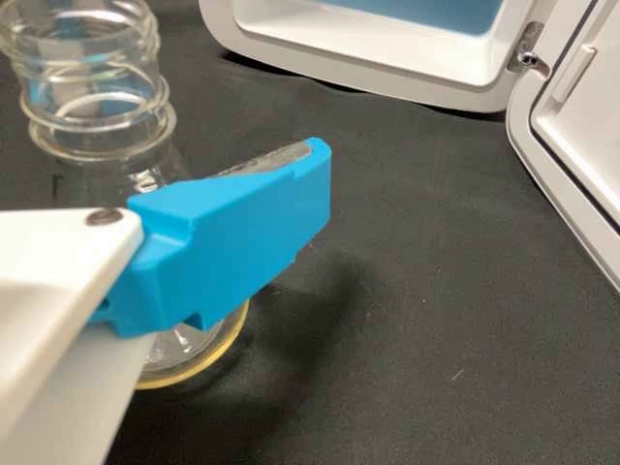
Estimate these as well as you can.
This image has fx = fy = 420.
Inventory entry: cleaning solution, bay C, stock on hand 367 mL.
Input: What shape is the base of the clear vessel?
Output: Its base is round.
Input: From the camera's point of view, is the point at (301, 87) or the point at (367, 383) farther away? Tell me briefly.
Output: The point at (301, 87) is farther.
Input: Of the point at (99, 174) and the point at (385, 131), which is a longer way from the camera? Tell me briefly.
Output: The point at (385, 131) is more distant.
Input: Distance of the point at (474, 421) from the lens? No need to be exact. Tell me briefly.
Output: About 19 cm.
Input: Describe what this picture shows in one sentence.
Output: A white gripper with a bright blue fingertip reaches over a dark surface in front of a clear flask, with an open white box-like container at the top right.
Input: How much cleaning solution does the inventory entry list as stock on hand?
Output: The entry lists 367 mL of cleaning solution.
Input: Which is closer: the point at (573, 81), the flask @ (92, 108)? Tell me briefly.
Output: That would be the flask @ (92, 108).
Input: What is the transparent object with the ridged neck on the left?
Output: A clear flask
